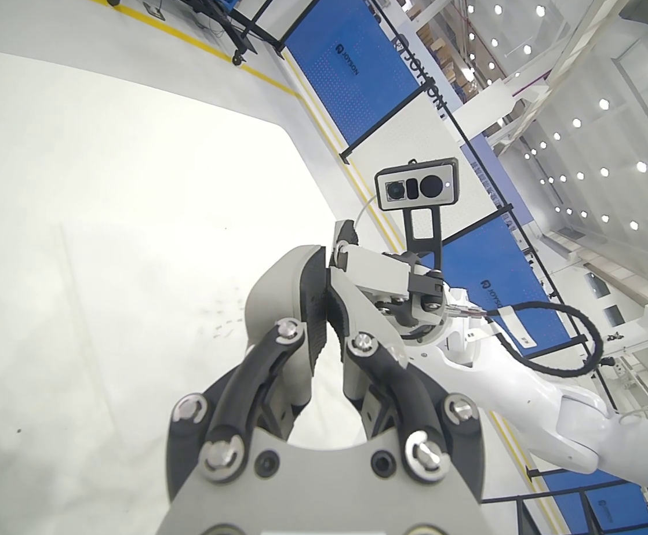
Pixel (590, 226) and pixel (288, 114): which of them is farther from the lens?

pixel (590, 226)

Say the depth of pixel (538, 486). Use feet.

10 feet

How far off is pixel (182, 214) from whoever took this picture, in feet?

1 foot

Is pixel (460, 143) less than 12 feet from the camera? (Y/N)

Y

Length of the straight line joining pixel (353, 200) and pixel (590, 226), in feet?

18 feet

